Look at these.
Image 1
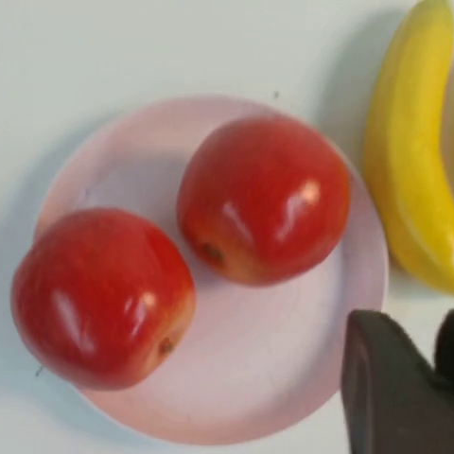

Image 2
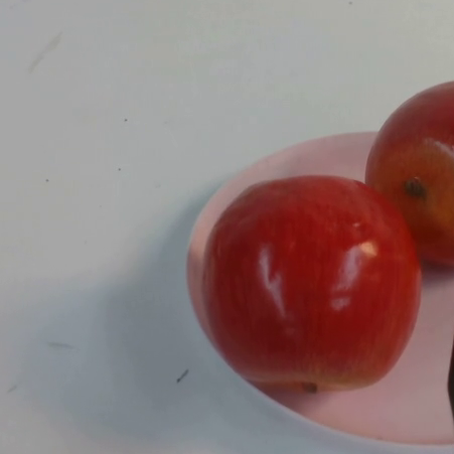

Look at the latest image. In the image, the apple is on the right.
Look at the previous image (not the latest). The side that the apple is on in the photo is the left.
